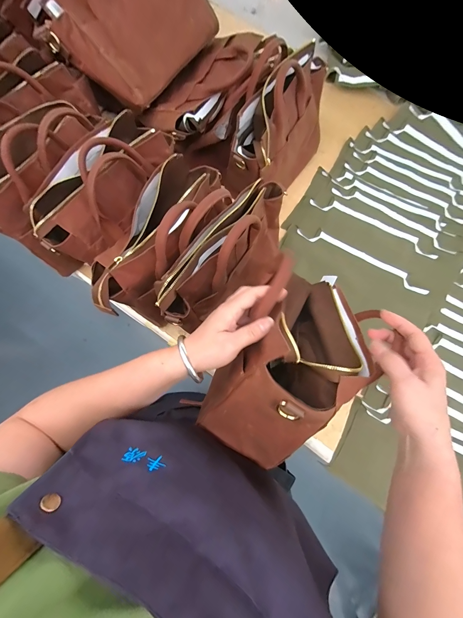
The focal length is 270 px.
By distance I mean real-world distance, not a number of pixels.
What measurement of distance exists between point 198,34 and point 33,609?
31.23 inches

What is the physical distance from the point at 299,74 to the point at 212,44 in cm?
20.7

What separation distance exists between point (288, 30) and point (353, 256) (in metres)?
0.718

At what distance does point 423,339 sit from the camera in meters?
0.294

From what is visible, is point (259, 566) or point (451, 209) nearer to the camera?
point (259, 566)

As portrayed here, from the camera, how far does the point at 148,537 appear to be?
178 millimetres

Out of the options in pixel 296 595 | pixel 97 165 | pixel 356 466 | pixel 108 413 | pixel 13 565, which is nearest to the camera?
pixel 13 565

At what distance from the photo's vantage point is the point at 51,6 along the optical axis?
1.537ft

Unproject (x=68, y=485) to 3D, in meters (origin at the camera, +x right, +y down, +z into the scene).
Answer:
(-0.119, 0.129, 0.195)

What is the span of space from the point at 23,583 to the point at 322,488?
496mm

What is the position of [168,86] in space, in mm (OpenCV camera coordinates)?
(-128, -455, 549)

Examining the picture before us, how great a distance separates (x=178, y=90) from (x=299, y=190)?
0.339m

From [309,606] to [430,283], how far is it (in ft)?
2.054

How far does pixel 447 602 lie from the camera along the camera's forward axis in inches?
9.05

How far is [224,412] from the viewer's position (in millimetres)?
344

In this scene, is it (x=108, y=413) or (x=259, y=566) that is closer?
(x=259, y=566)

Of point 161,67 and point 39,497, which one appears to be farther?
point 161,67

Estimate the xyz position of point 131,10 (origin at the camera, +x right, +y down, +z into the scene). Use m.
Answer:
(-0.183, -0.544, 0.489)

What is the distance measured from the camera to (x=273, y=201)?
474mm

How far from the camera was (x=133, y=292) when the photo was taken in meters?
0.422

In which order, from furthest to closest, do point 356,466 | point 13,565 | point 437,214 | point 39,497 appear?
point 437,214 > point 356,466 > point 39,497 > point 13,565

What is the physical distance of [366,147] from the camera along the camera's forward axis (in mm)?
692

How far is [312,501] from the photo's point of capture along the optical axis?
502 millimetres
